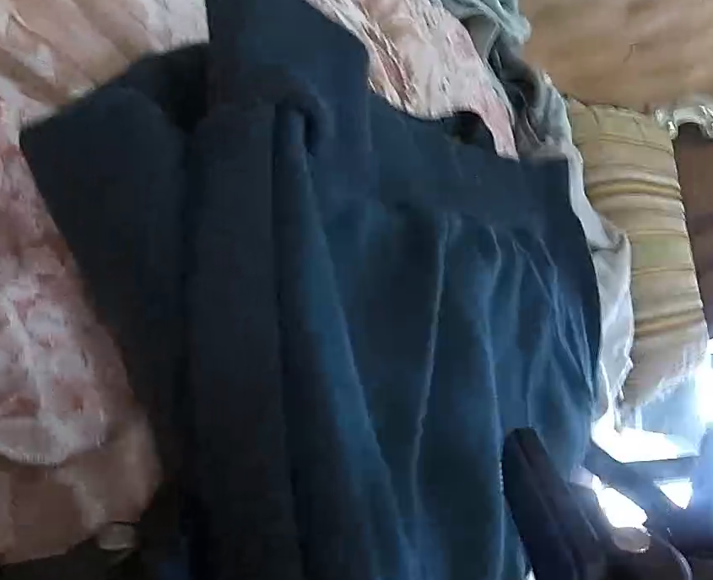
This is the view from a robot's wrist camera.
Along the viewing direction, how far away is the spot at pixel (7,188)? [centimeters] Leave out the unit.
11.0
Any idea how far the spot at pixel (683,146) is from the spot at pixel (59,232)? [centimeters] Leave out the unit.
131.8
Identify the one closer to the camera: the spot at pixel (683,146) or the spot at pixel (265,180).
spot at pixel (265,180)
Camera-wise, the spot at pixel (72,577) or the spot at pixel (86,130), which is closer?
spot at pixel (72,577)
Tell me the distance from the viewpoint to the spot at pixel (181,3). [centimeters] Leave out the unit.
17.3
